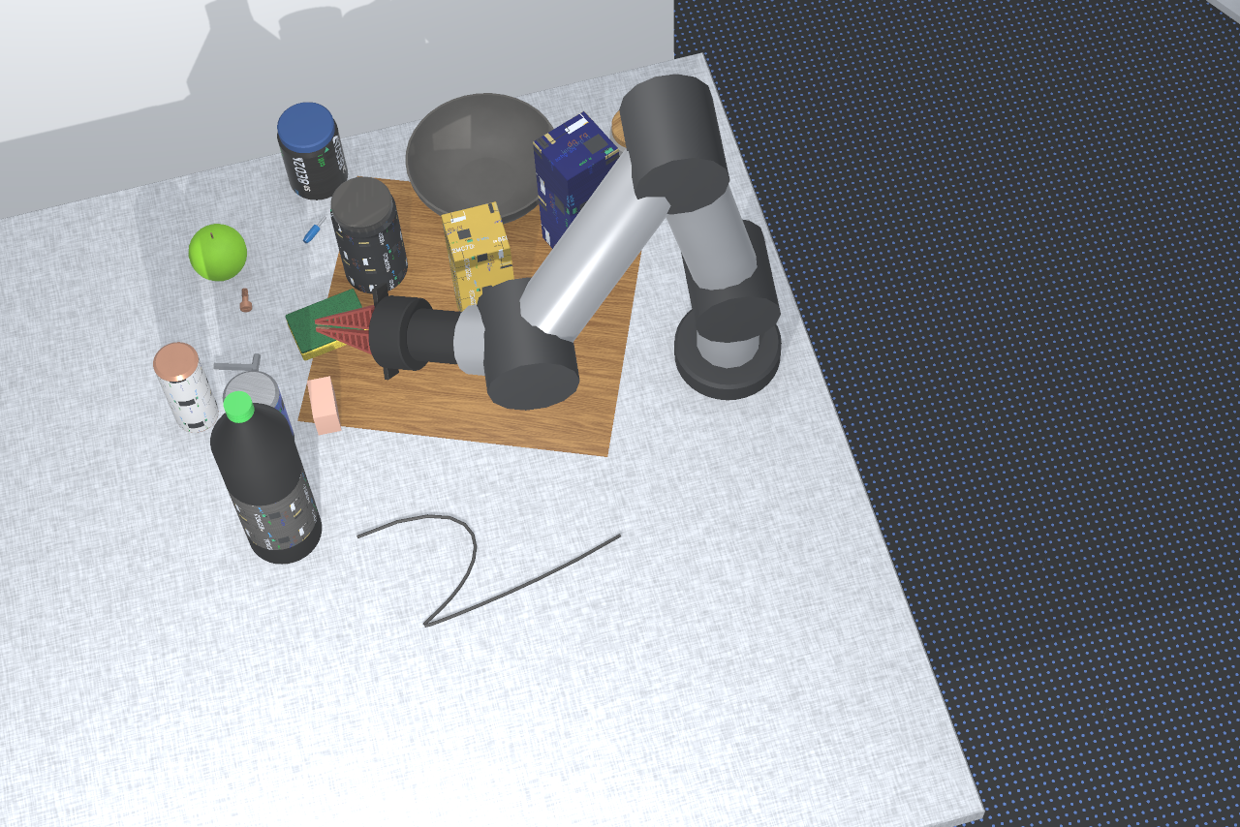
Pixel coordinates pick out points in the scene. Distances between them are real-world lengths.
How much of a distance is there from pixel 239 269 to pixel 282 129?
0.183 metres

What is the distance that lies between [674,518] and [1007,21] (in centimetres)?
184.0

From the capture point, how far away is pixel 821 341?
3724mm

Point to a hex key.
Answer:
[240, 366]

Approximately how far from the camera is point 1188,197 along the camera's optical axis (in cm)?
384.7

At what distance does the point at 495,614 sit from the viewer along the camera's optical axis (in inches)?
98.48

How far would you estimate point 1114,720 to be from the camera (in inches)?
133.16

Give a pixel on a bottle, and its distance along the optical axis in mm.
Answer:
[265,479], 2354 mm

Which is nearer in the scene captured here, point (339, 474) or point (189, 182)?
point (339, 474)

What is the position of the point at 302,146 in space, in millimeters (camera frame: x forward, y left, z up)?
(2682, 393, 330)

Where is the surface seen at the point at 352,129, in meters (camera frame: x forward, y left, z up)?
(3.113, 0.385, 0.408)

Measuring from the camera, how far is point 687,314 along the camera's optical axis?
2650 mm

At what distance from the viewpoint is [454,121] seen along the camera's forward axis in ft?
9.174

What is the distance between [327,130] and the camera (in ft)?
8.832

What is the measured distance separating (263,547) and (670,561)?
1.552ft

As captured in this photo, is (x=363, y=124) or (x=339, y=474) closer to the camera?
(x=339, y=474)

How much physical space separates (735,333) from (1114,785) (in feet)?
4.036

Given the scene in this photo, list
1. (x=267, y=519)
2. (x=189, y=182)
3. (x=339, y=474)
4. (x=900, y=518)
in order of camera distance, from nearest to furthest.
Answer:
(x=267, y=519), (x=339, y=474), (x=189, y=182), (x=900, y=518)

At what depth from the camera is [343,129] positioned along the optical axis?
3.107 meters
